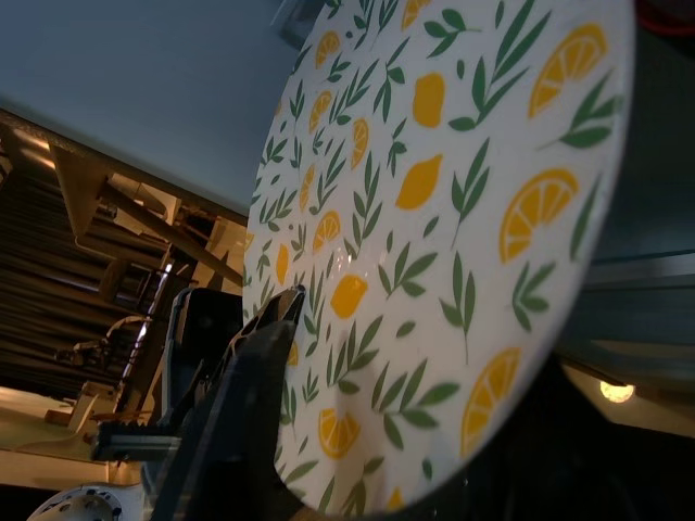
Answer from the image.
- For this photo, is point (x=405, y=119) or point (x=362, y=83) closer to the camera? Return JSON.
- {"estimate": "point (x=405, y=119)"}
- Is it point (x=442, y=18) or point (x=541, y=213) that's farther from the camera? Return JSON.
- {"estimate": "point (x=442, y=18)"}
- How much is the distance from point (x=541, y=213) to point (x=384, y=414)? Answer in metres. Return JSON.
- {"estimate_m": 0.051}
